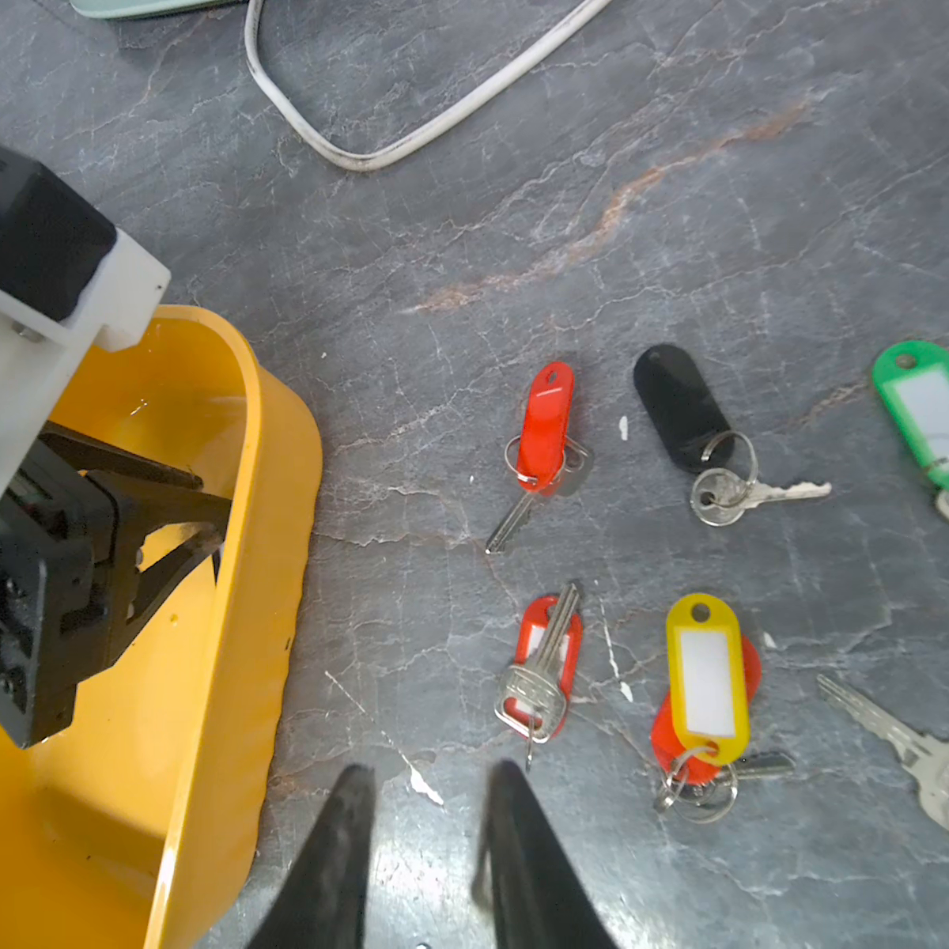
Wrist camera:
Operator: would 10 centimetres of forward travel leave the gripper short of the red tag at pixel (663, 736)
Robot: Nope
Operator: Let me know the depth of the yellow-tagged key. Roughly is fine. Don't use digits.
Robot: Seventeen centimetres
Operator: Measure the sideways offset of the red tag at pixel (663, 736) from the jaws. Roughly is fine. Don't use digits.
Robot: Eight centimetres right
